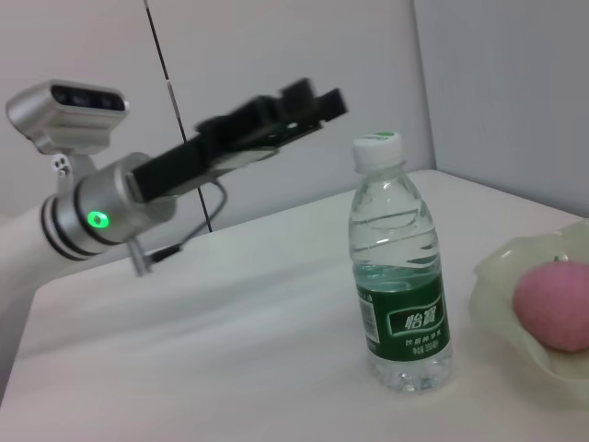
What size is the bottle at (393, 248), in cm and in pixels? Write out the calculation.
True size ≈ 18.0 cm
Opposite edges: (379, 132), (412, 392)
Size in pixels = √((412 − 379)² + (392 − 132)²) = 262 px
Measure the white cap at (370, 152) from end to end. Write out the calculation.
True size ≈ 3.1 cm
Opposite edges: (353, 157), (402, 146)
Size in pixels = √((402 − 353)² + (157 − 146)²) = 50 px
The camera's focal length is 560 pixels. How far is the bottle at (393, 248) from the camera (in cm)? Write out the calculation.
Depth = focal length × true size ÷ size in pixels = 560 × 18.0 ÷ 262 = 38.5 cm
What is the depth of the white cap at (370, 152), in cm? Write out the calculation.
Depth = focal length × true size ÷ size in pixels = 560 × 3.1 ÷ 50 = 34.7 cm
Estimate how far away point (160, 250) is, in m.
0.76
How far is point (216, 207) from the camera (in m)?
0.81
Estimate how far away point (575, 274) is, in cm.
38.2
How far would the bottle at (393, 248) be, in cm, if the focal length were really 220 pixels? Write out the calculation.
Depth = focal length × true size ÷ size in pixels = 220 × 18.0 ÷ 262 = 15.1 cm
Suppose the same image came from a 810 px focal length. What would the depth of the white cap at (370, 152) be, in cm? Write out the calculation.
Depth = focal length × true size ÷ size in pixels = 810 × 3.1 ÷ 50 = 50.2 cm
